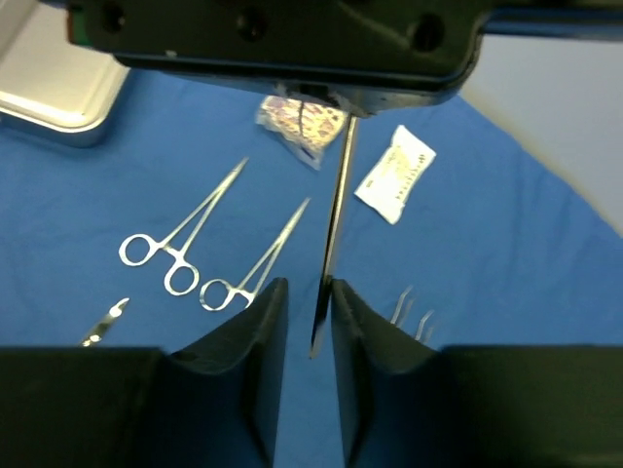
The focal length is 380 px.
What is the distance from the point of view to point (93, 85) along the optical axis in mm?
389

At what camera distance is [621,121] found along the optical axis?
467 millimetres

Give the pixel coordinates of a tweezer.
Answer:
(334, 224)

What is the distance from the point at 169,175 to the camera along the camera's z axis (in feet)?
1.265

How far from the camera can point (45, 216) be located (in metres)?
0.341

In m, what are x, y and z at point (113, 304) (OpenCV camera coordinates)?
(-0.174, 0.064, 0.337)

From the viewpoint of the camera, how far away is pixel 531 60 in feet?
1.535

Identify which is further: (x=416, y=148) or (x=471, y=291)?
(x=416, y=148)

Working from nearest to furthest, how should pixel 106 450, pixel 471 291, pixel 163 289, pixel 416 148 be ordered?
pixel 106 450, pixel 163 289, pixel 471 291, pixel 416 148

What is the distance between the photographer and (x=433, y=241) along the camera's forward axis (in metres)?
0.457

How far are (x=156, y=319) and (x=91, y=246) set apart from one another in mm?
89

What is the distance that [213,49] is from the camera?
0.075 metres

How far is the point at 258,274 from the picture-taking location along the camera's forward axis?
383 mm

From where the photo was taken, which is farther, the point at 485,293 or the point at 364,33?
the point at 485,293

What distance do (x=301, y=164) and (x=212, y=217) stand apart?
0.118 m

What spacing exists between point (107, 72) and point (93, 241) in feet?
0.599

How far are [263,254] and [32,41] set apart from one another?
0.318m

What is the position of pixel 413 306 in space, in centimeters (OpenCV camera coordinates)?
(11.5, 8.2, 42.4)
